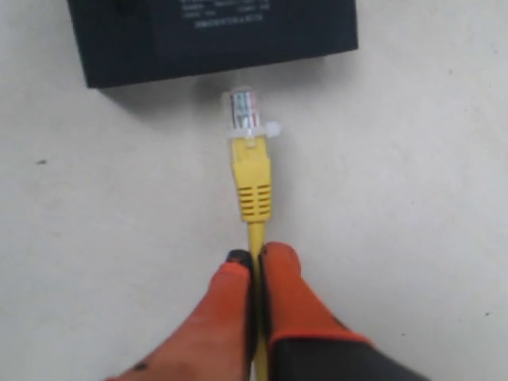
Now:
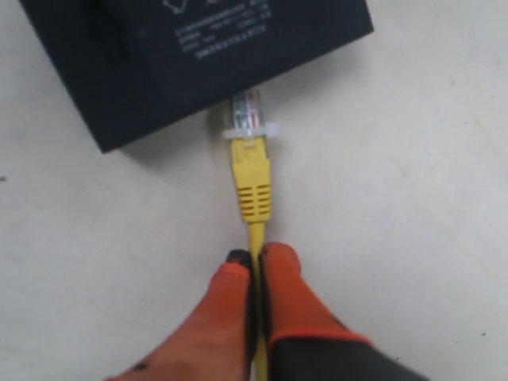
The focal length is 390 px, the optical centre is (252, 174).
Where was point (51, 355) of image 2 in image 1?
[89, 321]
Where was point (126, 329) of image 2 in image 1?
[155, 298]
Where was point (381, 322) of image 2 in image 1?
[388, 300]
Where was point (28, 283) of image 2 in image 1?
[71, 255]
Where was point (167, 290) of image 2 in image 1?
[190, 265]
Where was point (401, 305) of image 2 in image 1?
[407, 283]
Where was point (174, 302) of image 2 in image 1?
[197, 275]
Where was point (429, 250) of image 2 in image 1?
[433, 232]
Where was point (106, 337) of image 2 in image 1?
[138, 306]
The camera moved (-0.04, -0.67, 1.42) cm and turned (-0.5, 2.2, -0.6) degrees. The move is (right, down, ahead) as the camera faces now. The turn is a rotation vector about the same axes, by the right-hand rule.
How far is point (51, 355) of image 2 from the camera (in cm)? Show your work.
Same point in image 1: (89, 321)
Lens distortion: small
With the camera's turn undone = (89, 321) rotated by (0.5, -2.2, 0.6) degrees = (70, 318)
Shift in y = 318 - 355 = -37 px
Pixels from centre = 318 - 174 = 144 px
Depth = (focal length * move down - pixels from centre * move ahead) / shift = (390 * (-0.67) - 144 * 1.42) / (-37) = (-261.3 - 204.48) / (-37) = -465.78 / (-37) = 12.6 cm
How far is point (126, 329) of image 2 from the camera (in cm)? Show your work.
Same point in image 1: (155, 298)
Lens distortion: small
With the camera's turn undone = (155, 298) rotated by (0.5, -2.2, 0.6) degrees = (138, 294)
Shift in y = 294 - 329 = -35 px
Pixels from centre = 294 - 174 = 120 px
Depth = (focal length * move down - pixels from centre * move ahead) / shift = (390 * (-0.67) - 120 * 1.42) / (-35) = (-261.3 - 170.4) / (-35) = -431.7 / (-35) = 12.3 cm
